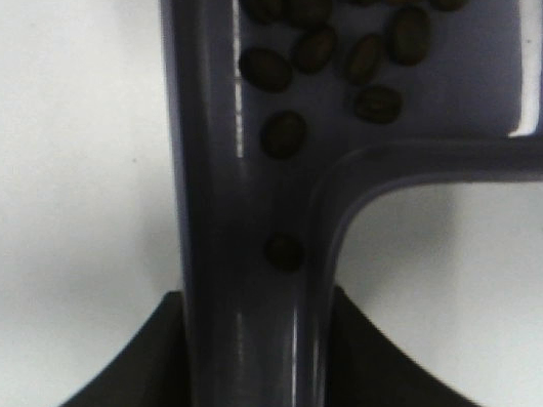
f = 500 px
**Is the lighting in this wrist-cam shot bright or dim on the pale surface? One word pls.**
Bright

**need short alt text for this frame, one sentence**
Small dark brown beans in a dark grey scoop-like container above a pale surface.

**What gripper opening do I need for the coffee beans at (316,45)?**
0.5 inches

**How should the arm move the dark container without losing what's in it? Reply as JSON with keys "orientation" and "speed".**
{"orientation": "keep it level so the loose pieces don't spill out", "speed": "slow and smooth"}

